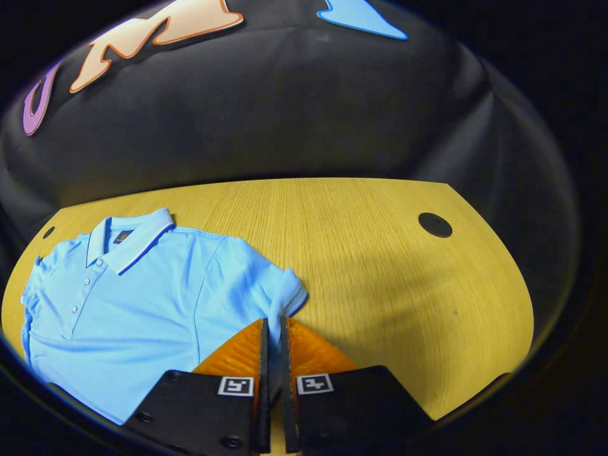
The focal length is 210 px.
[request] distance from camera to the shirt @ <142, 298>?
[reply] About 150 millimetres.
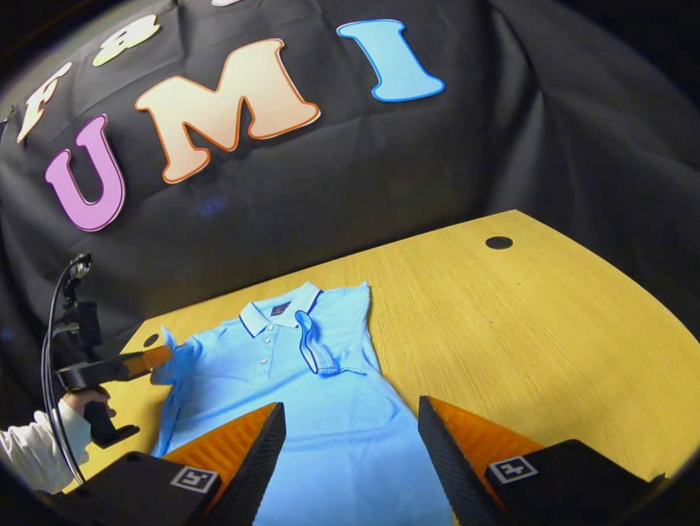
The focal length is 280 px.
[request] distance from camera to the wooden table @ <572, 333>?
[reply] About 253 millimetres.
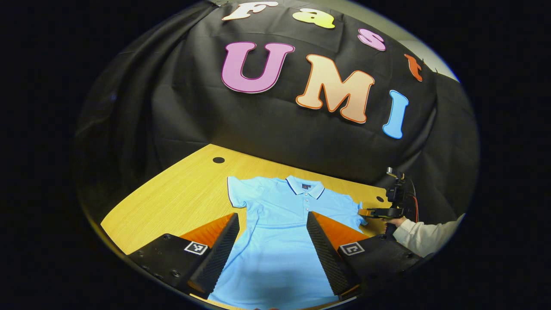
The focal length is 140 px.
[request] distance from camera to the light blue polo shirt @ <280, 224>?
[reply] About 324 millimetres.
